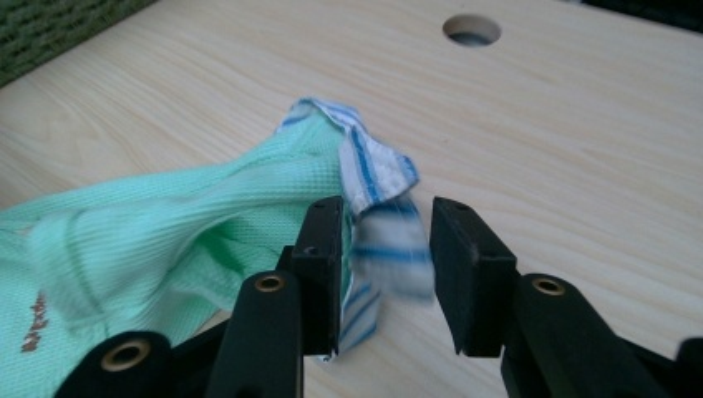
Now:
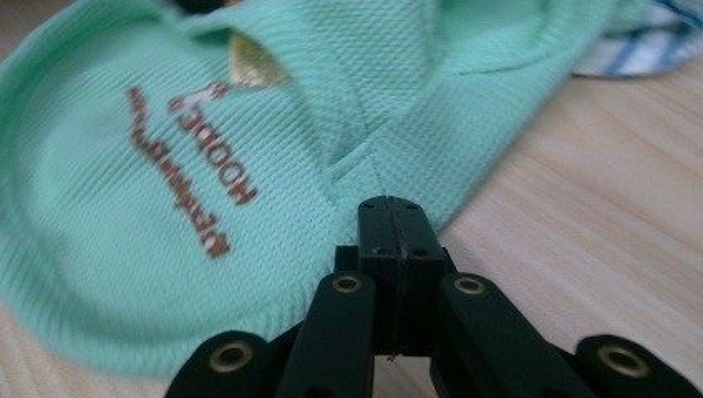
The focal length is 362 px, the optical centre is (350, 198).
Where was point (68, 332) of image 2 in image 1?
out of view
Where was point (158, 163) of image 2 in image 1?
out of view
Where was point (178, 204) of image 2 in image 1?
out of view
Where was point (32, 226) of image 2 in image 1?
out of view
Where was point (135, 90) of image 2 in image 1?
out of view
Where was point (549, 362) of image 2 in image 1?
on the gripper
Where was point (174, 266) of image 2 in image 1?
out of view
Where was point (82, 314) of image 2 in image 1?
out of view
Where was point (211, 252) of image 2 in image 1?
out of view
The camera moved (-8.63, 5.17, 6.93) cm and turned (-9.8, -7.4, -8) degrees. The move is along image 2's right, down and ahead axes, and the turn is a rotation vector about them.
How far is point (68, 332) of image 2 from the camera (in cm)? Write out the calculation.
Match in image 1: out of view, so can't triangulate
Depth: about 9.2 cm
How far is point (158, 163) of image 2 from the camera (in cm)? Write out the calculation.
Match in image 1: out of view, so can't triangulate
Depth: about 11.2 cm
